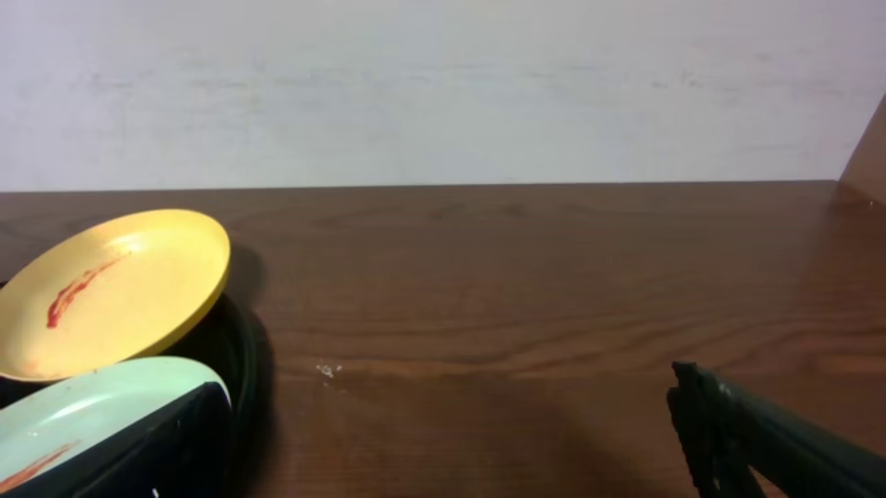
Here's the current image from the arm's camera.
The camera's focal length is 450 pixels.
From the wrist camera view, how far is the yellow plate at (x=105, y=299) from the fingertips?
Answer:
Straight-line range from the fingertips to the yellow plate: 38.7 centimeters.
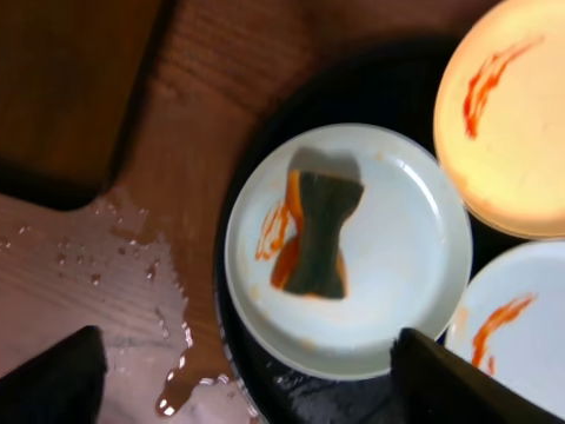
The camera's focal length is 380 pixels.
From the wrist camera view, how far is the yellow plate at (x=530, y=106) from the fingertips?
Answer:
Straight-line range from the fingertips to the yellow plate: 31.5 centimeters.
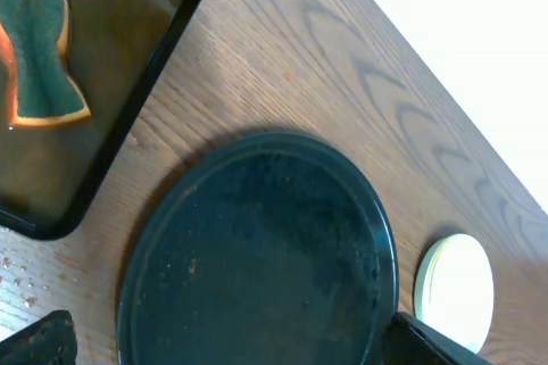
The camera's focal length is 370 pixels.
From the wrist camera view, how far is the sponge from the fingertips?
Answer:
Straight-line range from the fingertips to the sponge: 26.8 centimeters.
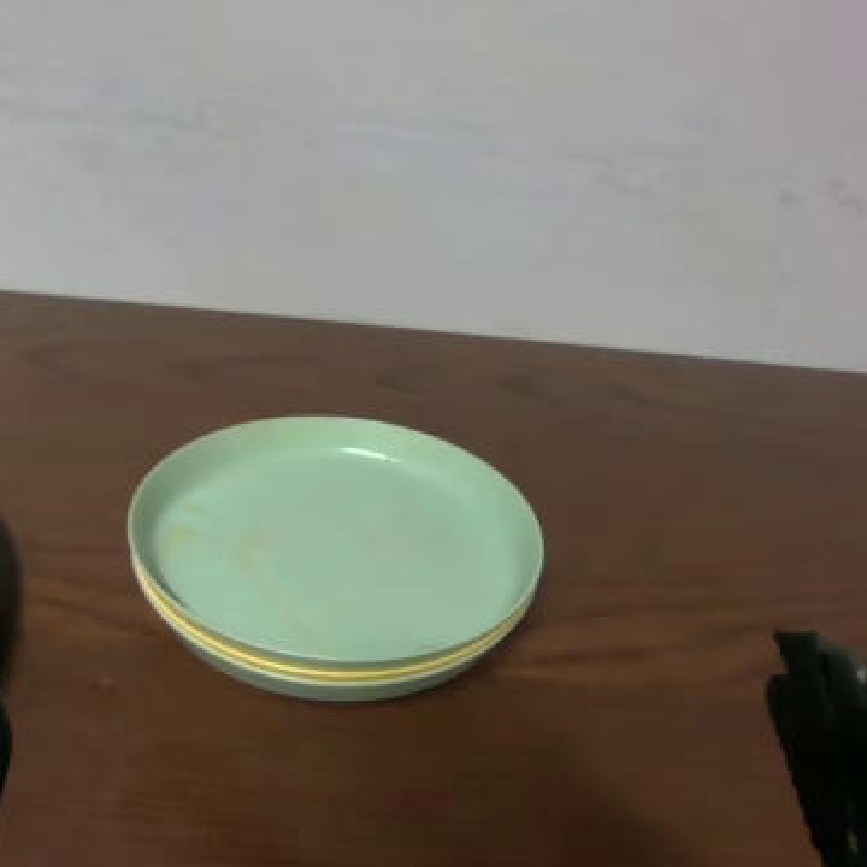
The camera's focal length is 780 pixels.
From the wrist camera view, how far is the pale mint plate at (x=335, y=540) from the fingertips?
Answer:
Straight-line range from the fingertips to the pale mint plate: 27.9 centimeters.
